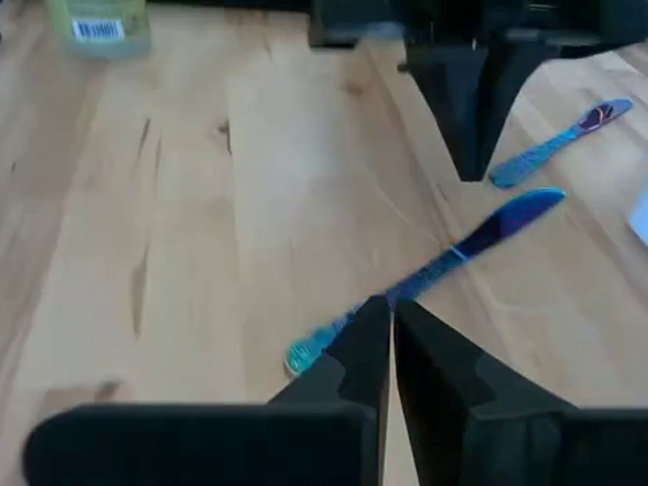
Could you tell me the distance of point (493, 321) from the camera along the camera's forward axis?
21.9 cm

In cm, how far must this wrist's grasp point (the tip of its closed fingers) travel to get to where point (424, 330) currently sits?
2.5

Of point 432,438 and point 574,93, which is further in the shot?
point 574,93

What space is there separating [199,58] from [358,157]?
16.5cm

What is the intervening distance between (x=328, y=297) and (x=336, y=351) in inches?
5.68

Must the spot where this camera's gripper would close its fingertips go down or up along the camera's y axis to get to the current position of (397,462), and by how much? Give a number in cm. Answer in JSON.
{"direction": "down", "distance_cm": 6.7}

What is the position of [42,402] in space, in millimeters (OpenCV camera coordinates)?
(-107, 61, 174)

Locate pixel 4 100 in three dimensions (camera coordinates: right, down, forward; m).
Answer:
(-0.206, -0.092, 0.295)

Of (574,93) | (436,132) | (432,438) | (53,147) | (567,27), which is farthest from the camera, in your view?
(574,93)

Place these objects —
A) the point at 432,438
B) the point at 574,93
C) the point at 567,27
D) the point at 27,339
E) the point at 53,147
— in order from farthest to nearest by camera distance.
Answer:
the point at 574,93 > the point at 53,147 > the point at 567,27 > the point at 27,339 > the point at 432,438

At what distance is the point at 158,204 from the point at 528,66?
0.217 meters

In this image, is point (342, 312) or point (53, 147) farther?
point (53, 147)

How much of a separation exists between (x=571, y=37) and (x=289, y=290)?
20.2cm

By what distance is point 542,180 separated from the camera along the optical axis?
303 mm

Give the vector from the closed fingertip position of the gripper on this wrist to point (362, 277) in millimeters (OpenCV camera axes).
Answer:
(3, -1, 121)

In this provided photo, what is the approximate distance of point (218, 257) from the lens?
22.9 cm

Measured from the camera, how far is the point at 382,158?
0.299 meters

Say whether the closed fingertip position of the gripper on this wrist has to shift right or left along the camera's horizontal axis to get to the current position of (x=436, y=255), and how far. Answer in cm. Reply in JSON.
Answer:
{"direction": "right", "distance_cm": 4.7}

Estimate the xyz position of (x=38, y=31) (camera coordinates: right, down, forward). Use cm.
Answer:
(-22.2, -16.5, 35.4)

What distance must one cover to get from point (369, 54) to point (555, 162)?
0.190 meters

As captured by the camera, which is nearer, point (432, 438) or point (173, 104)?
point (432, 438)

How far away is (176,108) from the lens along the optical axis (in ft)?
1.018

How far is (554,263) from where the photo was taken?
0.249 metres

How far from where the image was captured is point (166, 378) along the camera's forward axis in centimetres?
18.4

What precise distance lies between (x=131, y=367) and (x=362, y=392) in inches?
6.06

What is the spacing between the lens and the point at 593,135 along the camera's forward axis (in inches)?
13.86

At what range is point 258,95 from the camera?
0.334 metres
